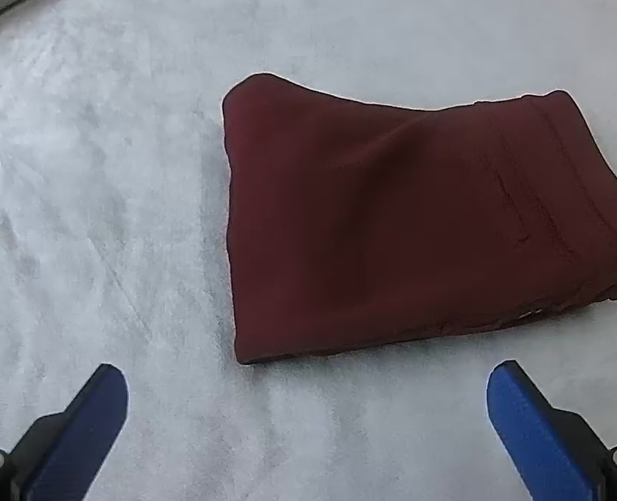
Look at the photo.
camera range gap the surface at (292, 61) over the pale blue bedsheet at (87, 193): 10.3 cm
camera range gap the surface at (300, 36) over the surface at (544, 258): 21.4 cm
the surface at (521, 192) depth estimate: 30.2 cm
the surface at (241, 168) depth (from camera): 30.4 cm
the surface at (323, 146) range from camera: 29.8 cm
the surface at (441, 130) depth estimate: 32.9 cm
